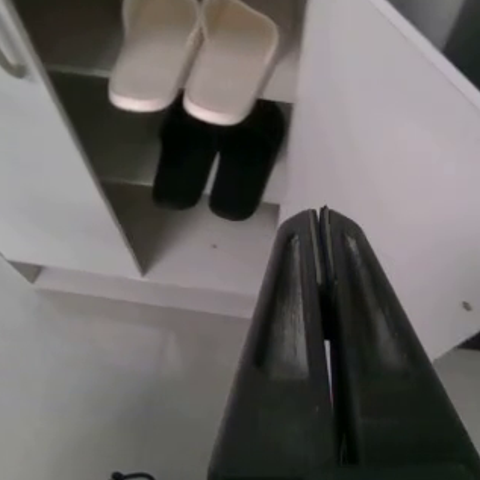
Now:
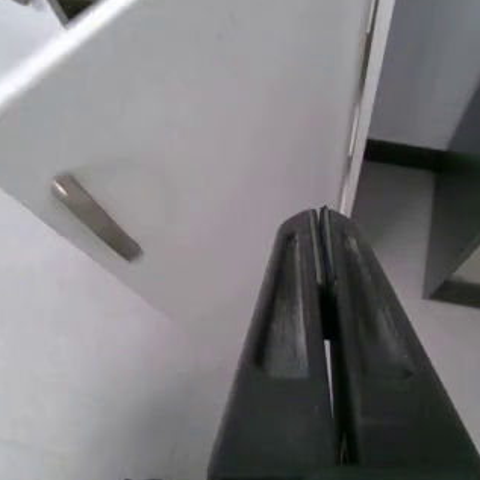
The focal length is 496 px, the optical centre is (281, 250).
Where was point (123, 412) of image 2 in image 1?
[76, 458]
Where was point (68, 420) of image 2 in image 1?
[17, 471]
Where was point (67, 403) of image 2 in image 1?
[16, 453]
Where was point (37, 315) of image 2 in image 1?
out of view
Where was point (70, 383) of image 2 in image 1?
[19, 432]
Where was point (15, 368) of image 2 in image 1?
out of view
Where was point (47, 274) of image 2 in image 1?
out of view
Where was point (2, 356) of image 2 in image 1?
out of view
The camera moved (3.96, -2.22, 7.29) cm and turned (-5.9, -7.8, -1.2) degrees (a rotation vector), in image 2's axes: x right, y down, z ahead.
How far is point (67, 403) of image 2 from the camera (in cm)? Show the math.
Match in image 1: (16, 453)
Lens distortion: small
Corrected for the turn = (16, 453) rotated by (5.9, 7.8, 1.2) degrees = (101, 381)
Disparity in x = 101 - 67 = 34 px
Pixels from centre = 101 - 281 = -180 px
Depth = (focal length * move right - pixels from centre * move ahead) / disparity = (496 * 3.96 - (-180) * 7.29) / 34 = (1964.16 - (-1312.2)) / 34 = 3276.36 / 34 = 96.4 cm
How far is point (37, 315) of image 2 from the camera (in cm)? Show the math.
Match in image 1: out of view, so can't triangulate
Estimated depth: about 101.8 cm
